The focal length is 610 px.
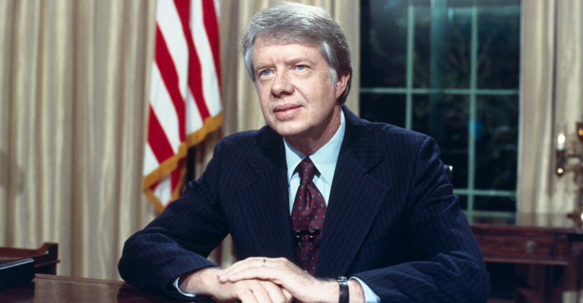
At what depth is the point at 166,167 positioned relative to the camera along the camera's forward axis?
138 inches

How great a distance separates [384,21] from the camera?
4184 mm

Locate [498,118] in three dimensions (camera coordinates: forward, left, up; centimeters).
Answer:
(414, -139, 22)

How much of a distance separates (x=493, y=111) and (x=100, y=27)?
265 centimetres

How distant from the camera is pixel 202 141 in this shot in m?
3.79

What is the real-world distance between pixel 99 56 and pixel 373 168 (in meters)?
2.61

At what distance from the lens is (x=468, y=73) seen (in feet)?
13.6

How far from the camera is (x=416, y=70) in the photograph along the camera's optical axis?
166 inches

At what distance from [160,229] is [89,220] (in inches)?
90.2

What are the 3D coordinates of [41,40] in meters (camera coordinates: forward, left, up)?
(4.01, 1.63, 0.72)

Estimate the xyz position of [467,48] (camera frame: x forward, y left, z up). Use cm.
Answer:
(414, -119, 69)

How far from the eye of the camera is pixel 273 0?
377 centimetres

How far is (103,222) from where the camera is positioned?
3.98m

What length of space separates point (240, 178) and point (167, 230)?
0.96 feet

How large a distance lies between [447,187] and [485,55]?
2.56m

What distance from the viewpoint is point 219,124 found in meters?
3.60

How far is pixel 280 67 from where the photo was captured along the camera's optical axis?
1.87m

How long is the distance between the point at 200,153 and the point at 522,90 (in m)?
1.96
